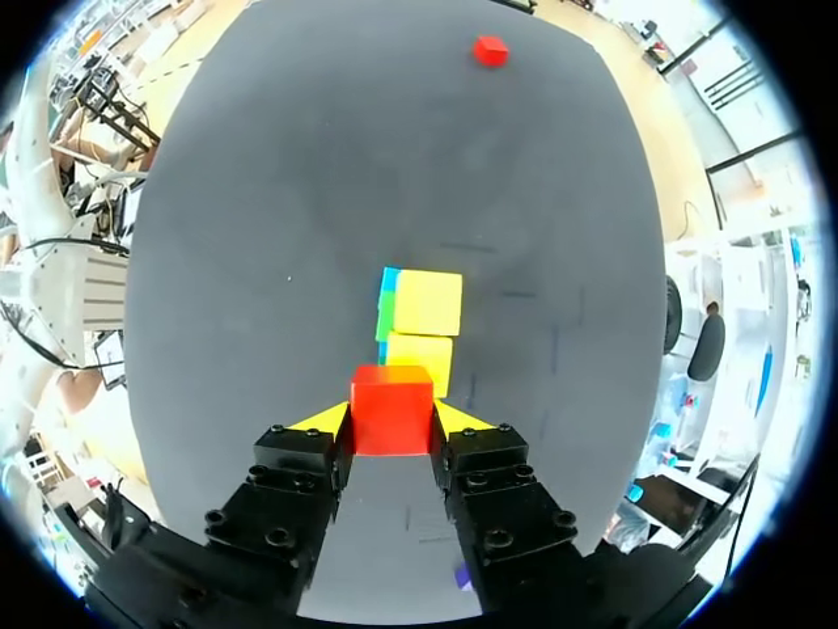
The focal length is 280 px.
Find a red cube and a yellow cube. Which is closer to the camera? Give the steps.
Red cube: at (390, 399), depth ≈ 9.3 cm
Yellow cube: at (428, 298), depth ≈ 13.1 cm
Comparison: 9.3 < 13.1
Answer: red cube
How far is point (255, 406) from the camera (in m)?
0.209
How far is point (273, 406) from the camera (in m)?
0.210
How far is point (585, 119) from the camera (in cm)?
23.6
